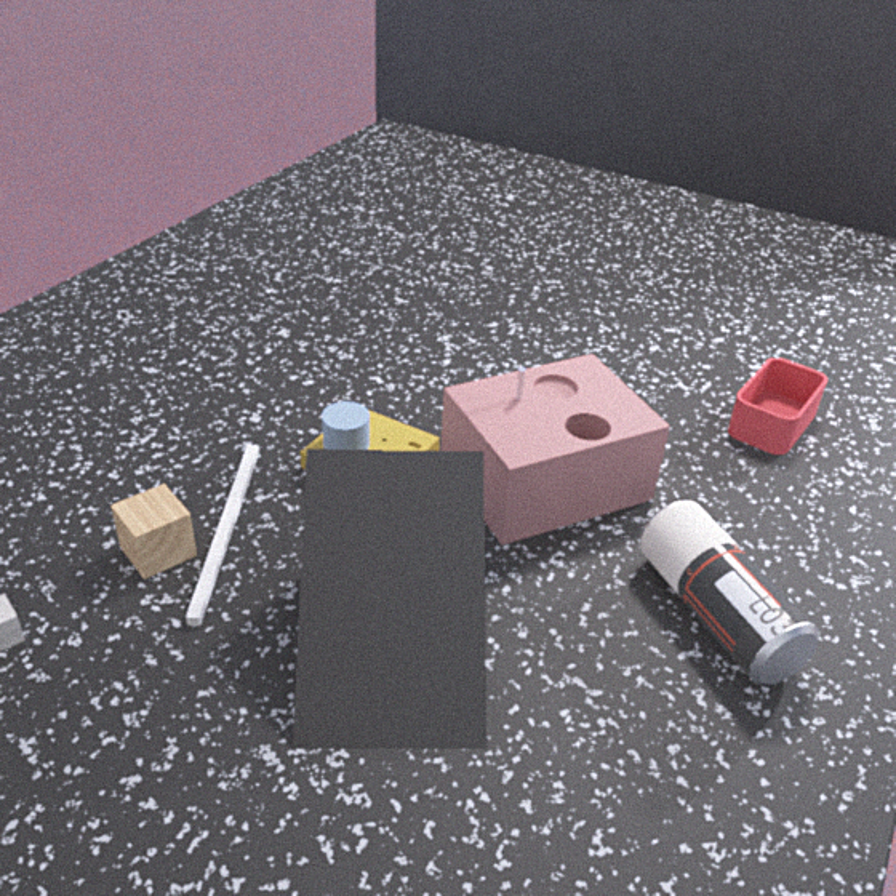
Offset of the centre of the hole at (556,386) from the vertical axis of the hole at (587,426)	2 inches
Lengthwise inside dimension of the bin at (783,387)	3 inches
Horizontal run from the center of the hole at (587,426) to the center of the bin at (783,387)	9 inches
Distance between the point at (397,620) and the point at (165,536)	7 inches
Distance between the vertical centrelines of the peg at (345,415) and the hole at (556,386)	7 inches
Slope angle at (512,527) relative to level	90 degrees
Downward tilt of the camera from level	38 degrees
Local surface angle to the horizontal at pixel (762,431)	90 degrees
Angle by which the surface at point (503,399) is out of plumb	90 degrees
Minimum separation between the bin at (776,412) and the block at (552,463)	4 inches
